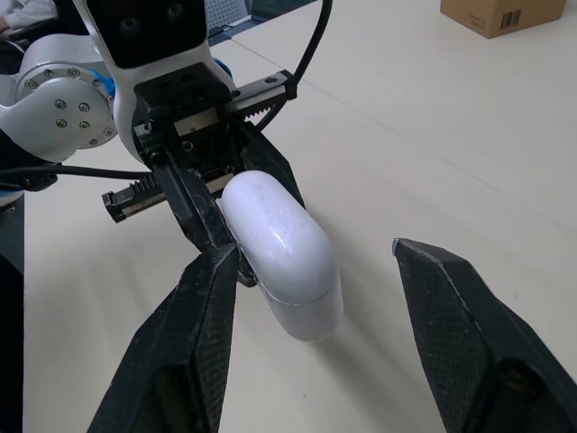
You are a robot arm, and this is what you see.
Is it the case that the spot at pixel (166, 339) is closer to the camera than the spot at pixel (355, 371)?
yes
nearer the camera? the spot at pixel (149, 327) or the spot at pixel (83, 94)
the spot at pixel (149, 327)
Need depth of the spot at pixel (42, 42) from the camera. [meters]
0.209 metres
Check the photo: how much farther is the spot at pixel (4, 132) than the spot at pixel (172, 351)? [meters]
0.146 metres
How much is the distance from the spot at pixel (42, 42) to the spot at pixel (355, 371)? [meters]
0.279 metres
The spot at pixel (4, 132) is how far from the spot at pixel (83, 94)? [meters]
0.053 metres
